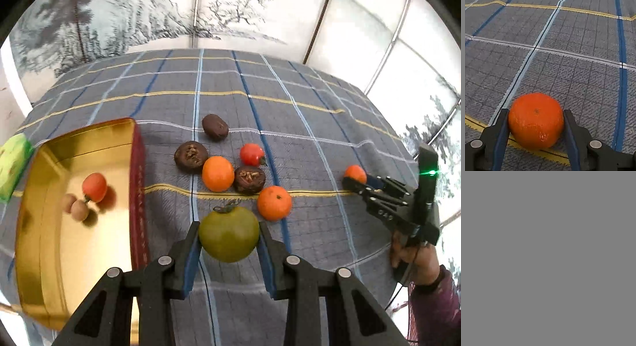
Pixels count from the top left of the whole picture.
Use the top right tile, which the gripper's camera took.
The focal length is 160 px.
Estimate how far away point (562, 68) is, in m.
0.167
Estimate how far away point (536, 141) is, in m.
0.096
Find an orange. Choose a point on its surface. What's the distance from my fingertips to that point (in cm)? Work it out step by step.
Where the fingertips would meet: at (536, 116), depth ≈ 12.9 cm
Orange: at (536, 119), depth ≈ 9.8 cm
Ahead = object depth − fingertip depth = 9.8 − 12.9 = -3.1 cm
Right of the fingertips ≈ 0.0 cm
Down from the fingertips ≈ -0.6 cm
Total distance = √(ahead² + right² + down²) = √((-3.1)² + 0.0² + (-0.6)²) = 3.2 cm
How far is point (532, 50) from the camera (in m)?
0.191
